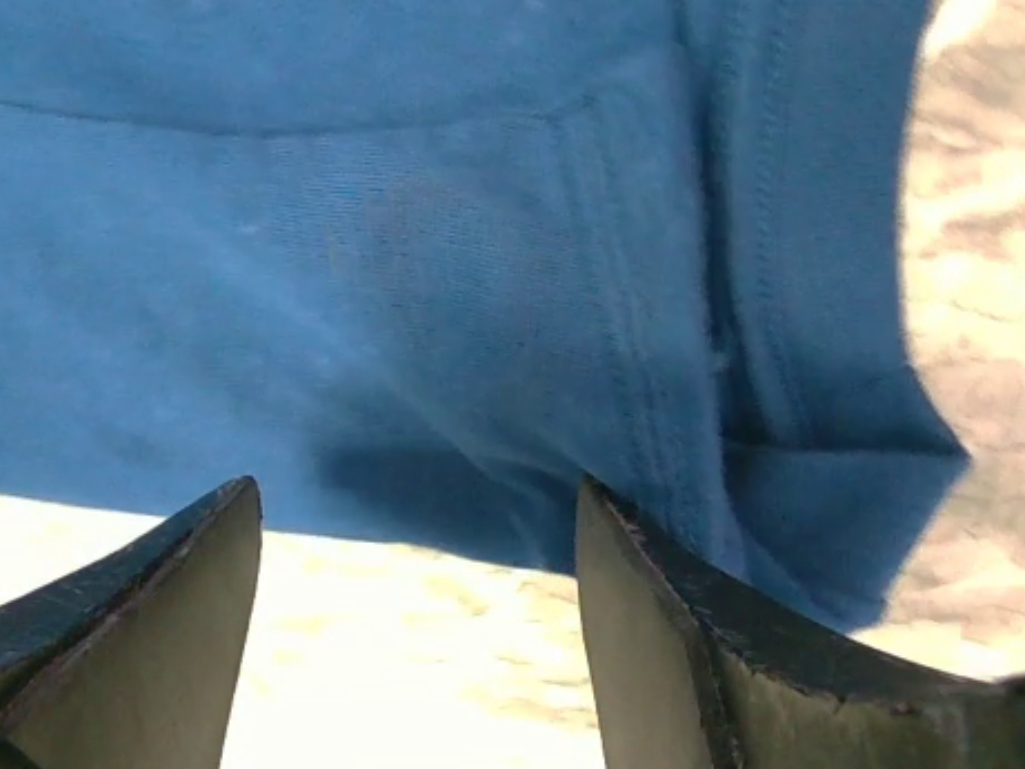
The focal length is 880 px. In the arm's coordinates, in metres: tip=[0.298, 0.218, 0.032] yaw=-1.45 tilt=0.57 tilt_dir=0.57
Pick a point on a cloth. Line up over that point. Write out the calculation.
Cloth: at (414, 198)
Spot straight below the gripper: (444, 458)
Error right in the image ~ -0.003 m
Error up in the image ~ 0.049 m
Image right, in the arm's axes = (cos(yaw), sin(yaw)) = (cos(-1.45), sin(-1.45)) = (0.121, -0.993)
Image up, in the arm's axes = (-sin(yaw), cos(yaw)) = (0.993, 0.121)
Move = error right * image right + error up * image up = -0.003 * (0.121, -0.993) + 0.049 * (0.993, 0.121) = (0.048, 0.009) m
Target = tip + move = (0.298, 0.218) + (0.048, 0.009) = (0.346, 0.227) m
Length of the move = sqrt(0.048**2 + 0.009**2) = 0.049 m
Already lined up (within 0.02 m)? 0.049 >= 0.02, so no
